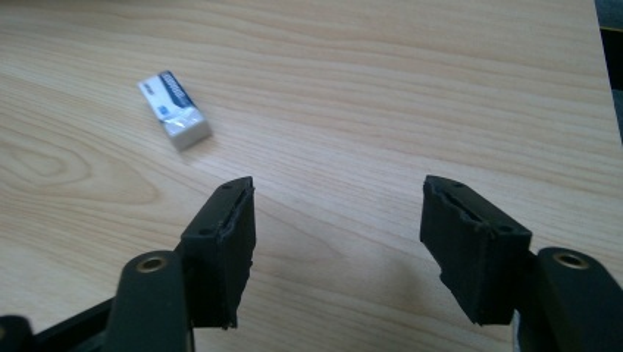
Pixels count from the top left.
What's the minimum gripper opening that fits around the small eraser located at (182,121)? Report lengths in cm.
Just about 1.7 cm.

